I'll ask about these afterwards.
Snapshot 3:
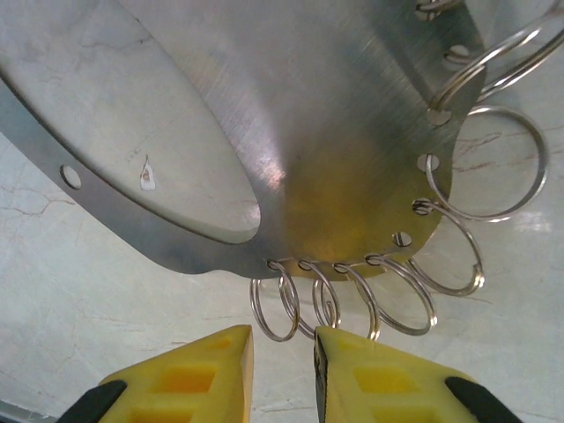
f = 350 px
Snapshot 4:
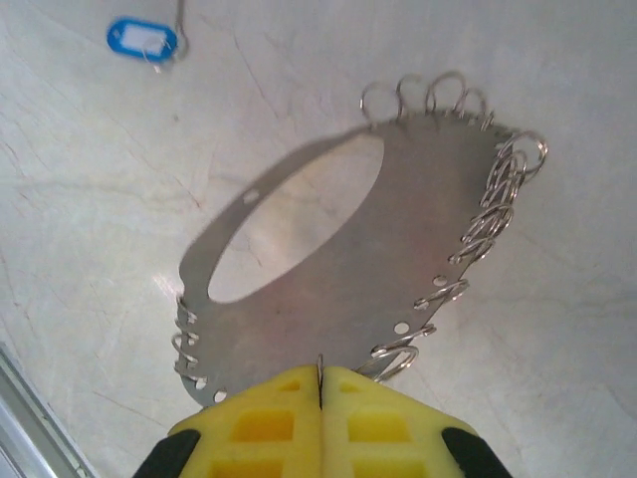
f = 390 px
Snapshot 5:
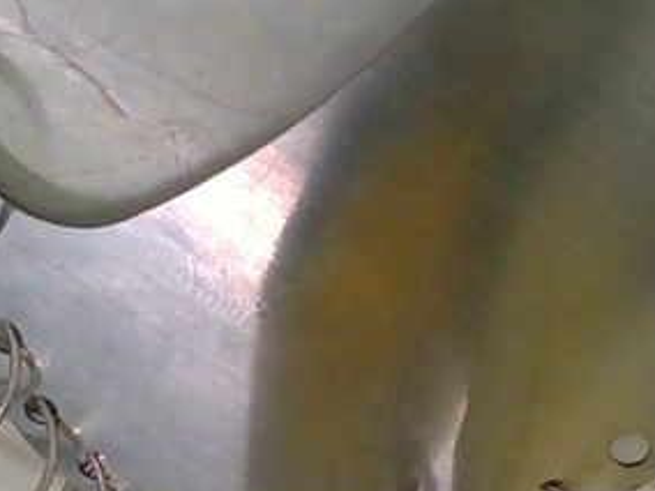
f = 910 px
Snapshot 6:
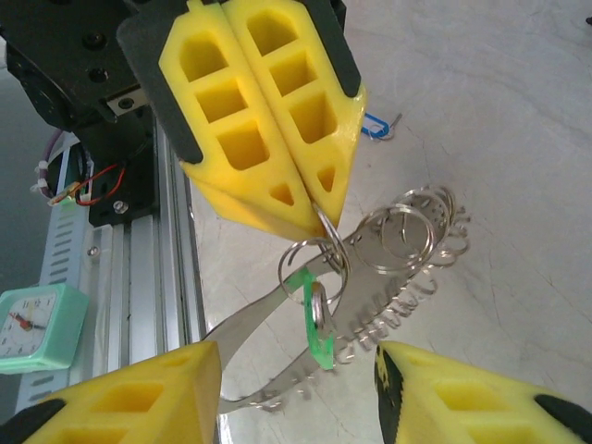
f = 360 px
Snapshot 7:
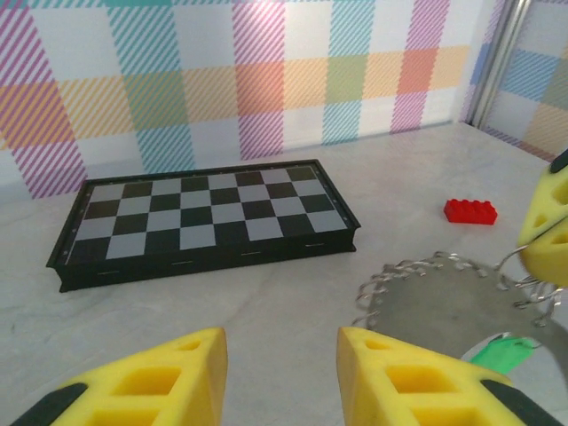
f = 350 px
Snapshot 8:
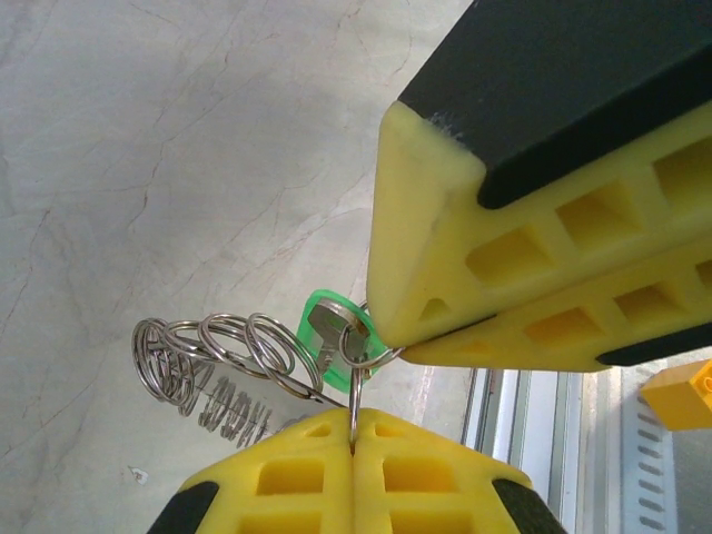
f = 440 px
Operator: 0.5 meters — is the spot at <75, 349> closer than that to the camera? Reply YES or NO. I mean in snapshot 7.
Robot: YES
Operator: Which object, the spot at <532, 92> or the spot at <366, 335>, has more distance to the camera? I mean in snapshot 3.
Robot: spot at <366, 335>
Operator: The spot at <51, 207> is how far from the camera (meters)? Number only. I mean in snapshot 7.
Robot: 0.522
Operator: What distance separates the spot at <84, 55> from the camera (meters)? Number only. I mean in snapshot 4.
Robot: 0.246
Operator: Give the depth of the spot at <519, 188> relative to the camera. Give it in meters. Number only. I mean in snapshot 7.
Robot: 0.587
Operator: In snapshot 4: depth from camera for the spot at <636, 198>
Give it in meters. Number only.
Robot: 0.187
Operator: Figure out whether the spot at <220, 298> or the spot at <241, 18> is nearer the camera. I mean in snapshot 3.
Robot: spot at <241, 18>
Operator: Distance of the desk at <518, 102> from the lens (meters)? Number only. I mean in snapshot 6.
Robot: 0.362
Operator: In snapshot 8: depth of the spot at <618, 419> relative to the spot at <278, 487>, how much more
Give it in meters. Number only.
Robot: 0.222
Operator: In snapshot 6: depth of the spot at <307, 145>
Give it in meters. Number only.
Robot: 0.090
